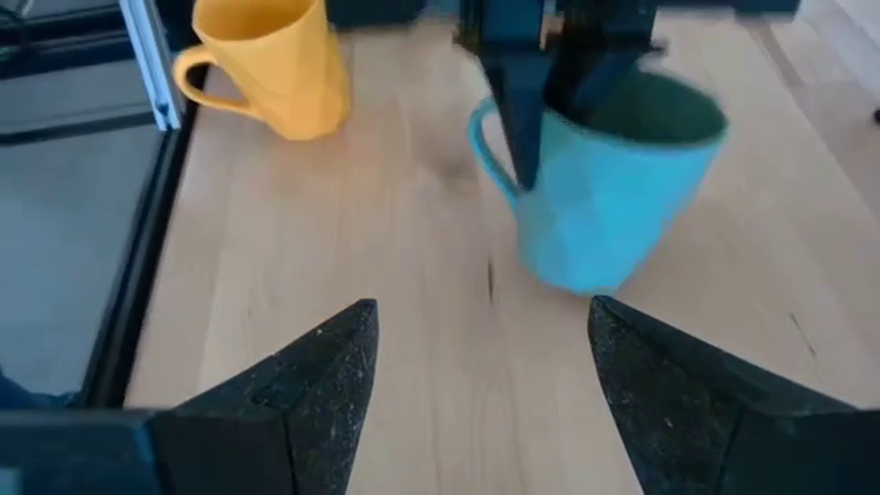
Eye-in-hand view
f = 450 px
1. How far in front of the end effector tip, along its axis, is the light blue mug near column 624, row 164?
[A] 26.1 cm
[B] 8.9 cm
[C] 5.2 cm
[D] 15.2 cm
B
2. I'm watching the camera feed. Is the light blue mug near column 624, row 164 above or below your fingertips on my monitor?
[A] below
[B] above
B
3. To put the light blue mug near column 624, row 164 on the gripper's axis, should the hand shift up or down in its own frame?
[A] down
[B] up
B
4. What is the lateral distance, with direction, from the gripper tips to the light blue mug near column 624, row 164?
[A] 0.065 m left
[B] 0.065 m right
B
